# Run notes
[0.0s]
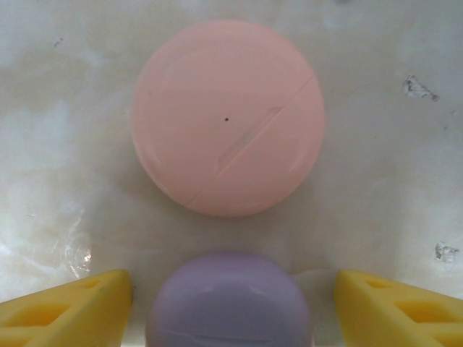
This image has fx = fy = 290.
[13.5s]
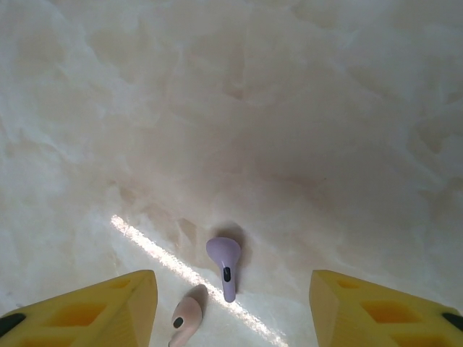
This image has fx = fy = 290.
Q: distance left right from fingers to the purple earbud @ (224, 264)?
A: 0.4 cm left
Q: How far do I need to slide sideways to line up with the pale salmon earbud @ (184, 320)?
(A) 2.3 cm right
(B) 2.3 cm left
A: B
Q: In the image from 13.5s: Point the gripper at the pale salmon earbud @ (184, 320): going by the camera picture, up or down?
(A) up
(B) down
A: B
